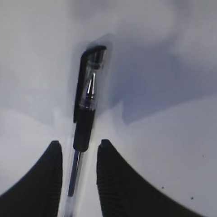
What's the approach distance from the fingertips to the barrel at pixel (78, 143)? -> 1.8 centimeters.
